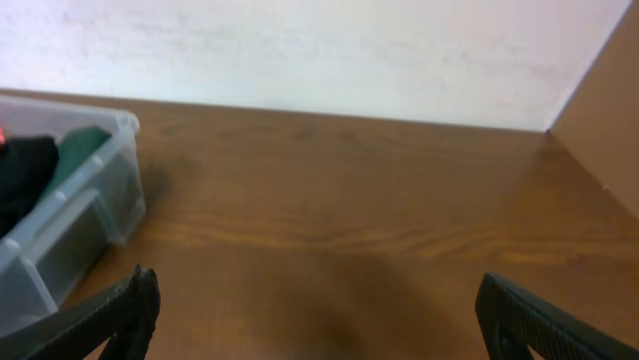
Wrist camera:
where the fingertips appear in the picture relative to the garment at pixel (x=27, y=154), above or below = Below
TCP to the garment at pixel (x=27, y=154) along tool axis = 9 inches
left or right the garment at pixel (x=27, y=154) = Left
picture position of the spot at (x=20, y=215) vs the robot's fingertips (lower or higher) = Higher
